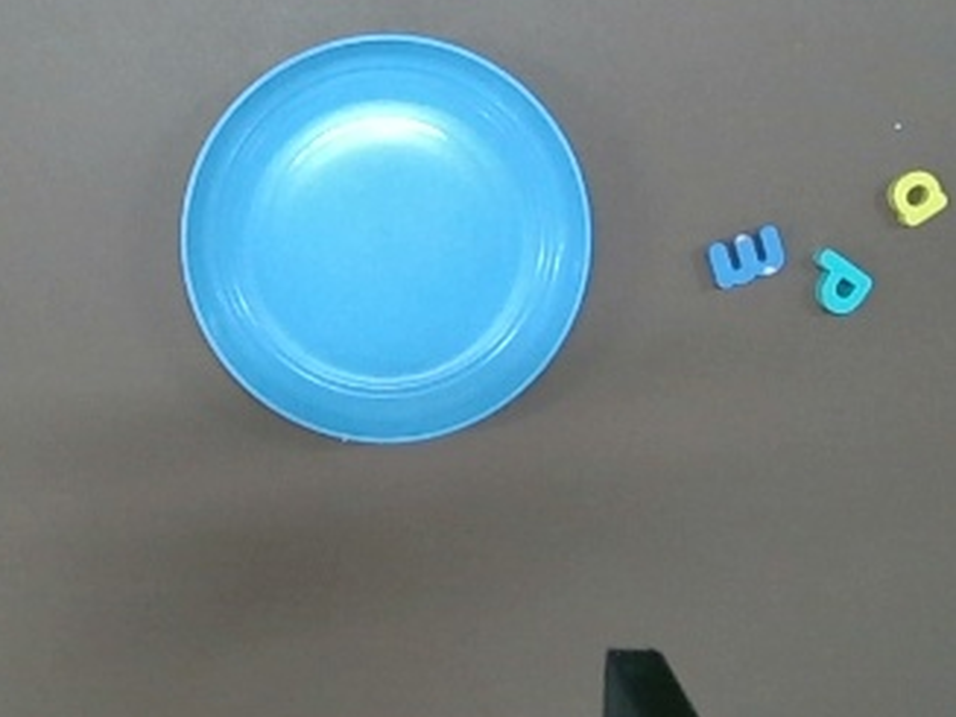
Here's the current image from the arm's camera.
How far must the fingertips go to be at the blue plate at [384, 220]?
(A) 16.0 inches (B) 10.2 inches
(A)
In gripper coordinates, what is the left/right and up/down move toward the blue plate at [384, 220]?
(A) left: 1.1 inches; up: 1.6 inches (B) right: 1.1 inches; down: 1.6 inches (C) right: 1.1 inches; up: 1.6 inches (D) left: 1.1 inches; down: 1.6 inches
(C)
